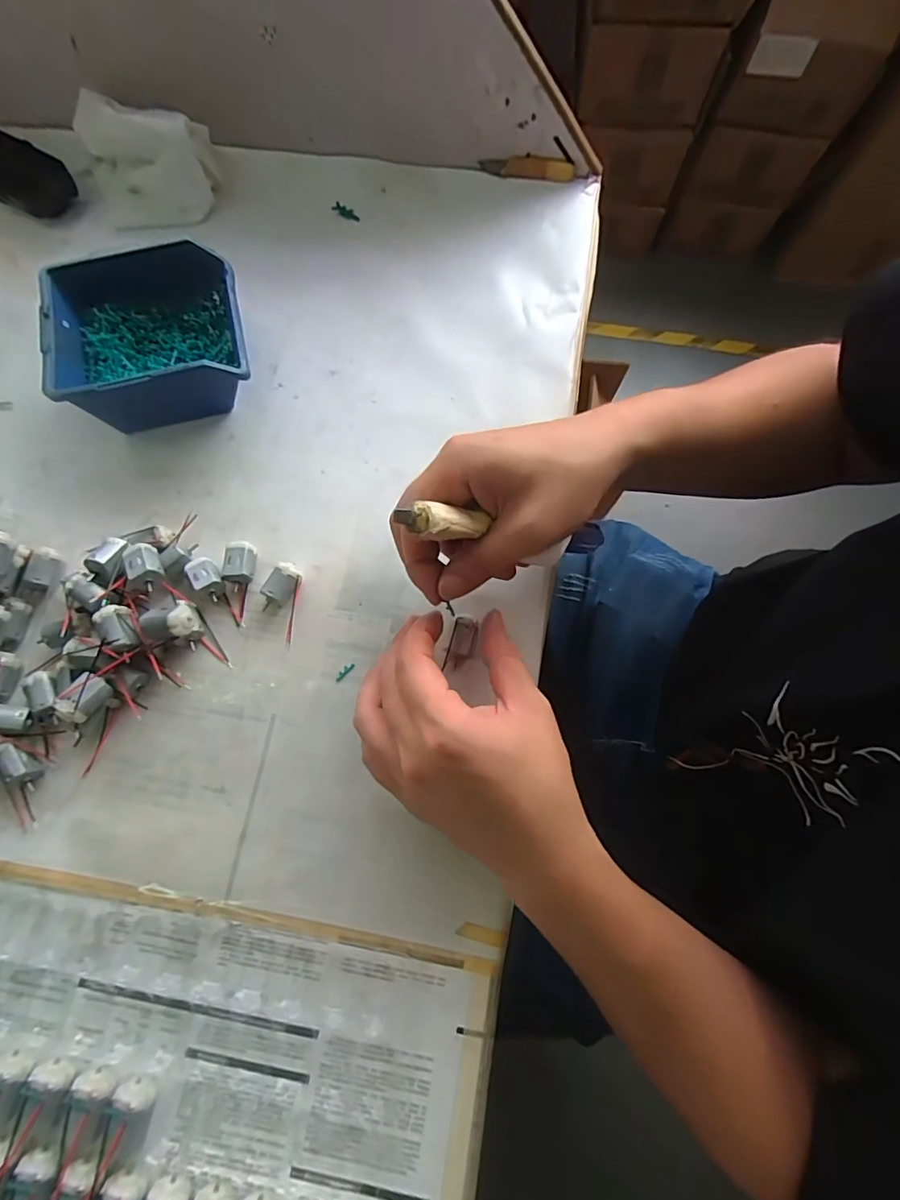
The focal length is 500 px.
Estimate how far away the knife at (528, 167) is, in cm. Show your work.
Edges: (479, 163), (577, 171)
Physical span across the view ≈ 8.4 cm
Span in the image = √((577 - 479)² + (171 - 163)²) = 98 px
Depth = focal length × physical span / span in the image = 500 × 8.4 / 98 = 42.9 cm
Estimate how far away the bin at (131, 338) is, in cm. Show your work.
Edges: (39, 338), (244, 338)
Physical span across the view ≈ 14.7 cm
Span in the image = 244 - 39 = 205 px
Depth = focal length × physical span / span in the image = 500 × 14.7 / 205 = 35.9 cm
